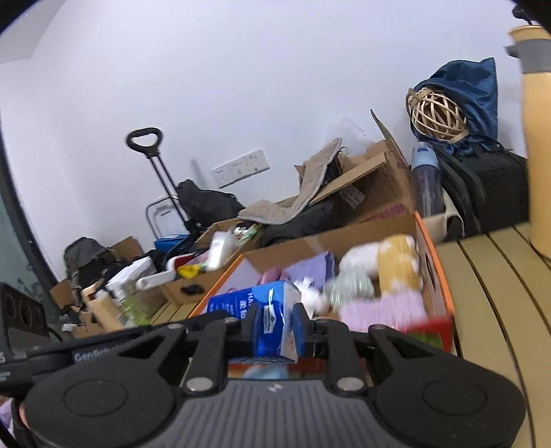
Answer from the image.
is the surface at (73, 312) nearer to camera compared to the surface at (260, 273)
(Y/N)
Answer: N
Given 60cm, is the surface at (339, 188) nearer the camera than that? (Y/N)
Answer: Y
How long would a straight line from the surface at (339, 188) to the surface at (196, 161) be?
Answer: Roughly 78.6cm
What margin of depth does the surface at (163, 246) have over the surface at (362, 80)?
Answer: Roughly 44.9cm
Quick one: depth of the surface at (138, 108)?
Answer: Roughly 98.2cm
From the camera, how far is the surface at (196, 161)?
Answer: Roughly 105.3cm
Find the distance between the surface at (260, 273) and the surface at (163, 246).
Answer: Roughly 84.3cm
